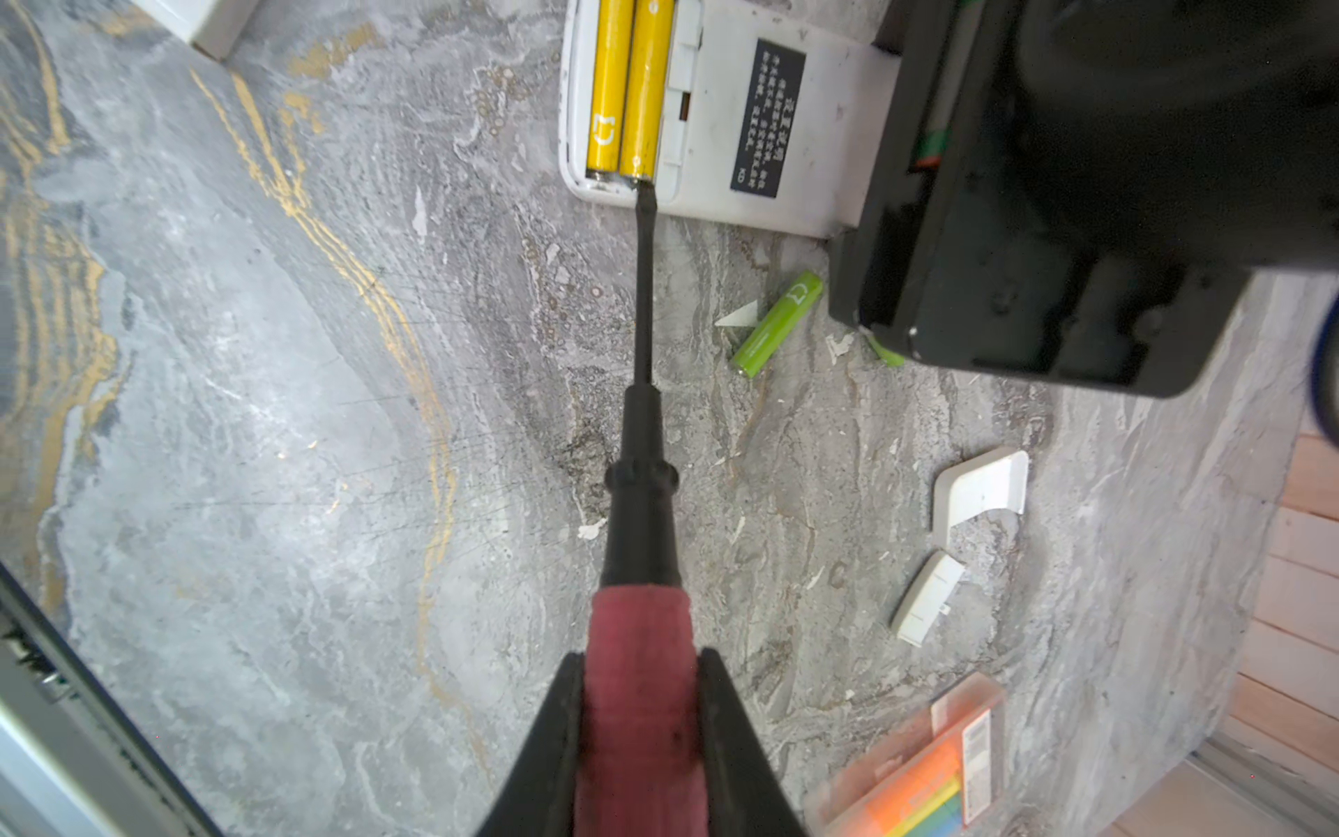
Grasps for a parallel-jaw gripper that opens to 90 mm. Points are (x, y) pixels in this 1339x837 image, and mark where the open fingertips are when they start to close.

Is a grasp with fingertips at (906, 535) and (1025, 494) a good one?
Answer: Yes

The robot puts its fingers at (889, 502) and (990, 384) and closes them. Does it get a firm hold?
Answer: No

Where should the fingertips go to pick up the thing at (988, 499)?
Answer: [[911, 545], [1019, 435]]

